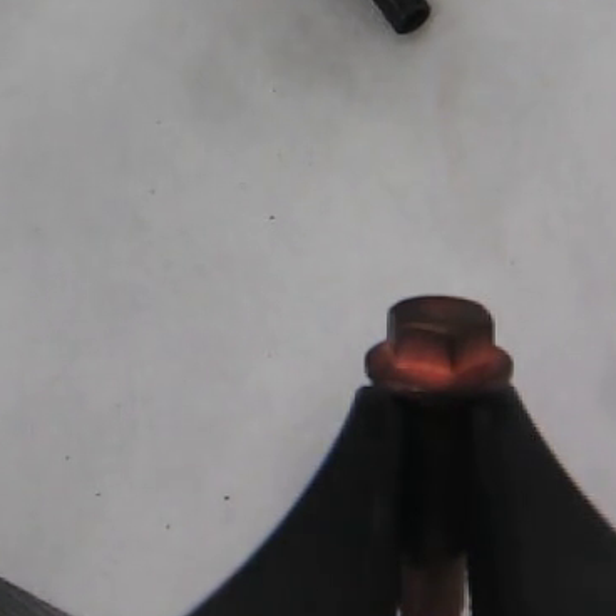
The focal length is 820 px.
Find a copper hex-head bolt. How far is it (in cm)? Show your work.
Position in the image: (441, 350)
Endpoints: (438, 297), (438, 392)
Size in the image = 392 - 297 = 95 px
Physical size: about 1.3 cm
Distance from the camera = focal length * physical size / size in the image = 820 * 1.3 / 95 = 11.2 cm
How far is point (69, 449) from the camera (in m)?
0.319
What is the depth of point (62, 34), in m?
0.366
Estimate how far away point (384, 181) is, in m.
0.337
